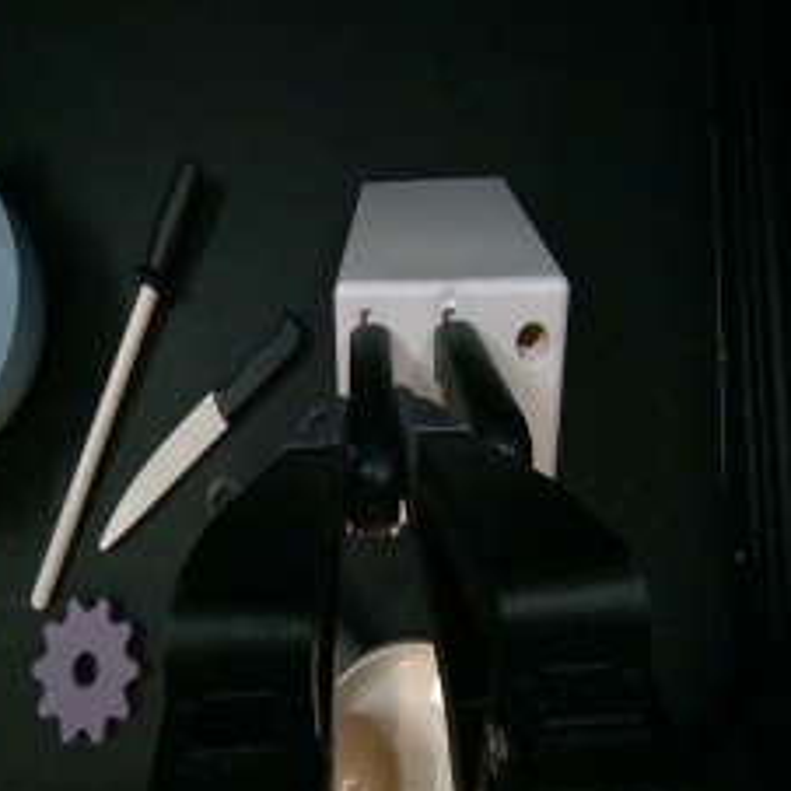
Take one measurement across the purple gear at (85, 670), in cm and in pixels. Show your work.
True size ≈ 5.5 cm
Edge pixels: (33, 670), (138, 670)
Apparent size = 138 - 33 = 105 px
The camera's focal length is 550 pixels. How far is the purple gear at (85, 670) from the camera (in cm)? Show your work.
Distance from the camera = focal length * true size / apparent size = 550 * 5.5 / 105 = 28.8 cm
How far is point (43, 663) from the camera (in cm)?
28.1
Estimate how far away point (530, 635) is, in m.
0.07
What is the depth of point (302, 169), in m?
0.32
